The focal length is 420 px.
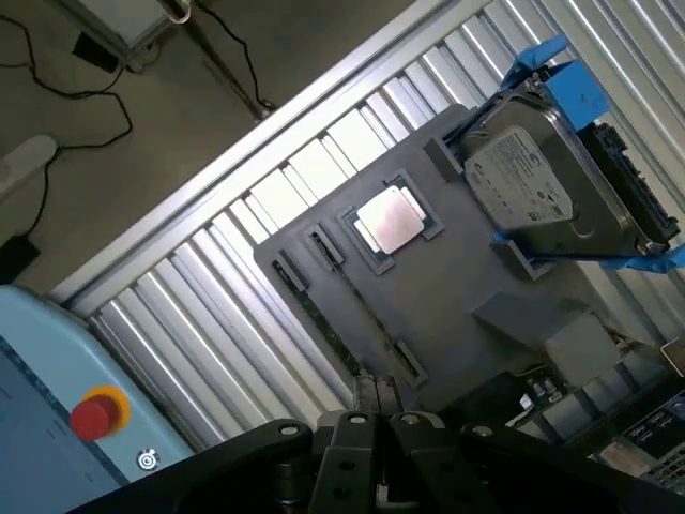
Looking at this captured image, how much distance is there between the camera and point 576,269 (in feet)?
1.109

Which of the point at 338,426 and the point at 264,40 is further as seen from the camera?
the point at 264,40

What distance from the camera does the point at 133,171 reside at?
1.173 meters

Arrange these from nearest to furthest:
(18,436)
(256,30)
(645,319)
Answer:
(18,436)
(645,319)
(256,30)

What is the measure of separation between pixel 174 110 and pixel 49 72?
1.209ft

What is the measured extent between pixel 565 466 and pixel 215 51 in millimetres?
553

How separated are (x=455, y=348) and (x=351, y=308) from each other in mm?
89

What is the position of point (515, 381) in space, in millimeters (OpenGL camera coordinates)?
(120, -83, -289)

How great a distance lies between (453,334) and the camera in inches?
13.29

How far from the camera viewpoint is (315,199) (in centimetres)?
34.4

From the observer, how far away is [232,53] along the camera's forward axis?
1138mm

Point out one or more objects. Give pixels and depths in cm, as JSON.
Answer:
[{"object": "grey holder", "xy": [460, 289], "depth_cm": 33.6}, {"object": "ram", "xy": [325, 324], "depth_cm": 33.2}]

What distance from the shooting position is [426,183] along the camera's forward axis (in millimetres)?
332

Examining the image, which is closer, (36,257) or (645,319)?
(645,319)

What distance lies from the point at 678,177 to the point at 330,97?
28.9 cm

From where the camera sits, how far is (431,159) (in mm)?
328

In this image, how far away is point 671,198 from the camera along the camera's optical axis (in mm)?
337

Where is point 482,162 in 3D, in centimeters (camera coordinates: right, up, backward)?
(9.3, 6.6, -27.8)
